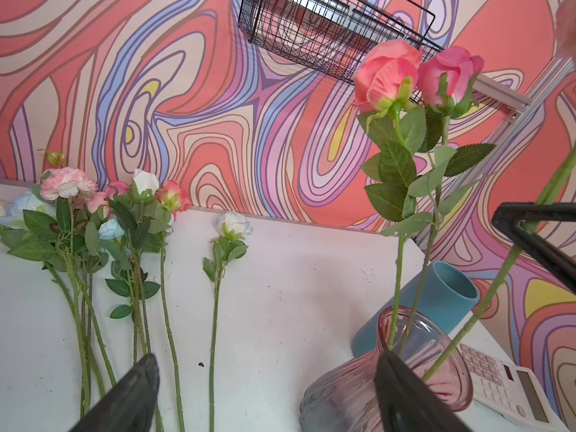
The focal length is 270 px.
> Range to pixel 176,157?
592 millimetres
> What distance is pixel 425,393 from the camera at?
78 millimetres
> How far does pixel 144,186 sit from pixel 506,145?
950 millimetres
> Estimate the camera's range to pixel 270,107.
603 millimetres
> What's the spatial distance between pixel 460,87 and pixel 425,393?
279 millimetres
